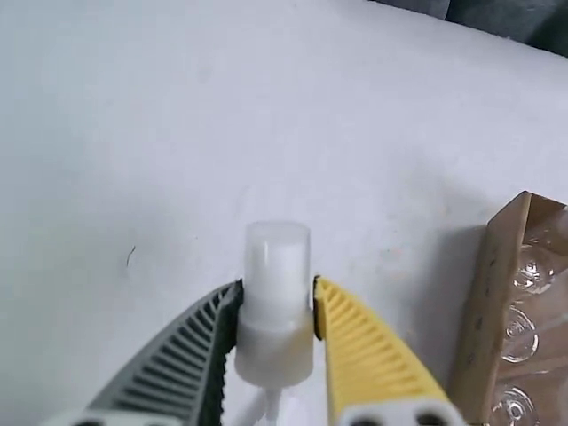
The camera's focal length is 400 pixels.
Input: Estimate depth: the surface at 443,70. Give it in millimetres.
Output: Approx. 370 millimetres.
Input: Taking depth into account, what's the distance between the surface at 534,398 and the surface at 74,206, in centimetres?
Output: Approx. 32.7 centimetres.
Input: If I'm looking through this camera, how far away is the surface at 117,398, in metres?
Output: Approx. 0.080 metres.
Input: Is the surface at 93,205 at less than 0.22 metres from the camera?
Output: No.
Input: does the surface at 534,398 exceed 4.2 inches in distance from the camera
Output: Yes.
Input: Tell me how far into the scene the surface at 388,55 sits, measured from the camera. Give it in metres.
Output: Approx. 0.373 metres.
